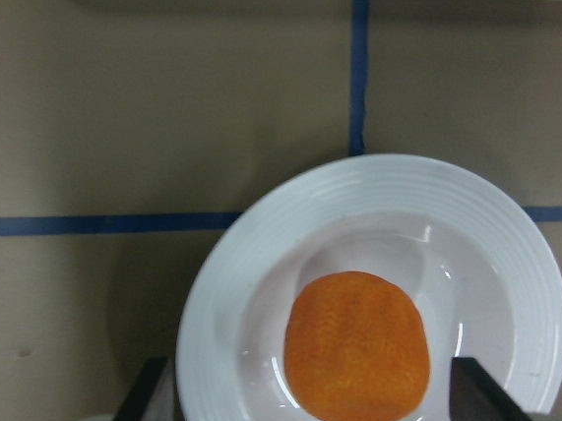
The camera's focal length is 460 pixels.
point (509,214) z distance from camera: 24.8 cm
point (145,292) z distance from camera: 25.9 cm
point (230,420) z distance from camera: 24.9 cm
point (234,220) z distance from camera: 25.9 cm
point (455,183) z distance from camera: 24.0 cm
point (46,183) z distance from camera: 24.0 cm
